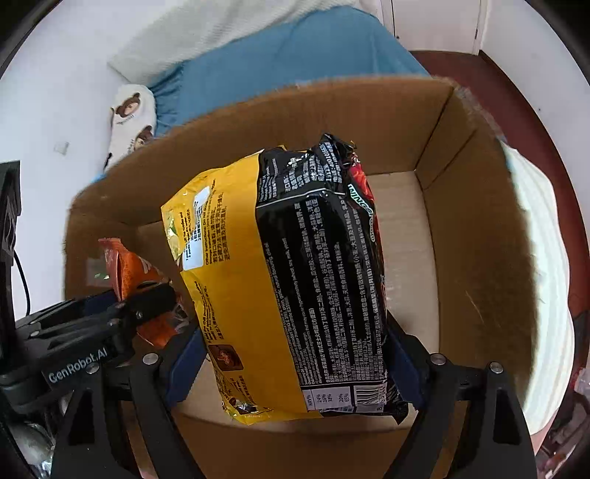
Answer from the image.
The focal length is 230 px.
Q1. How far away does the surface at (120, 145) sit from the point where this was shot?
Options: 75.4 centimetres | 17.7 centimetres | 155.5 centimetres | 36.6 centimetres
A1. 75.4 centimetres

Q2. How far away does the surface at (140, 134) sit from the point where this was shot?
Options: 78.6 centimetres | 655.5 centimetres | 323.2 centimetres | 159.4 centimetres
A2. 78.6 centimetres

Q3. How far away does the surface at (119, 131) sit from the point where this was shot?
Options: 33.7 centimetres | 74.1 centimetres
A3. 74.1 centimetres

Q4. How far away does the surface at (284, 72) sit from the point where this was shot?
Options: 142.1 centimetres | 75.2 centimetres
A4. 75.2 centimetres

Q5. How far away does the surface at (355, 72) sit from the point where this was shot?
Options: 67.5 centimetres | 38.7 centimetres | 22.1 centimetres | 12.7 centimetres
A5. 67.5 centimetres

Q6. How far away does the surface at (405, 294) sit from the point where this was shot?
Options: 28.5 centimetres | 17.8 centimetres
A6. 17.8 centimetres

